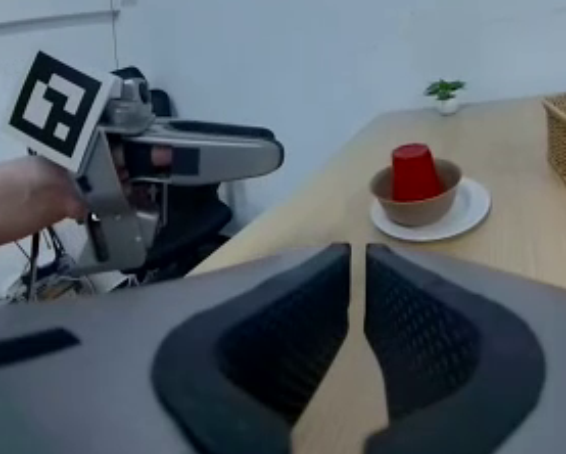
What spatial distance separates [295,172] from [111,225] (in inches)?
42.56

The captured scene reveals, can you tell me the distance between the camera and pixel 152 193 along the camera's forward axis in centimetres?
24.1

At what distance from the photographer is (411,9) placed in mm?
663

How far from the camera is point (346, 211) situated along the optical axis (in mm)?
454

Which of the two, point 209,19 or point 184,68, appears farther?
point 184,68

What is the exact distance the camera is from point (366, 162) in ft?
1.913

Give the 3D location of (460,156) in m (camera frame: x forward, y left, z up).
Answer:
(0.477, -0.308, 0.105)

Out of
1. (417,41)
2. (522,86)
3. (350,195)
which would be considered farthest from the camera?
(417,41)

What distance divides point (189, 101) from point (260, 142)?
143.9cm

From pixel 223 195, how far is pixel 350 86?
964mm

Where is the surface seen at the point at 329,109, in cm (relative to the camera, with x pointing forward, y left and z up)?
(101.3, -15.6, 39.9)

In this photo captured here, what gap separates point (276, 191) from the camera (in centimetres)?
140.5

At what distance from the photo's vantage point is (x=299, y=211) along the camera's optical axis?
500 mm

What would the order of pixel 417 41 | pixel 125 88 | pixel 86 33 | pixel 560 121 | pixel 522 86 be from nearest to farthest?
pixel 125 88 < pixel 560 121 < pixel 522 86 < pixel 417 41 < pixel 86 33

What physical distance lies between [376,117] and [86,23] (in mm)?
1582

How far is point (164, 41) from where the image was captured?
136.9cm

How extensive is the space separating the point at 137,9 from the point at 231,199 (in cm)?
115.8

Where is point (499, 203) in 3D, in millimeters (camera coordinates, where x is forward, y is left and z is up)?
(339, -268, 11)

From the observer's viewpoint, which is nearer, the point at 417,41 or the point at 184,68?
the point at 417,41

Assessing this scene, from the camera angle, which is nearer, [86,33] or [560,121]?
[560,121]

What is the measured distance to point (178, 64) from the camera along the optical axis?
4.525 feet

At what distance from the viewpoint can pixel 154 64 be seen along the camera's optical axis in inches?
59.12

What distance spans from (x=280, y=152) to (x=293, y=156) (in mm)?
1035
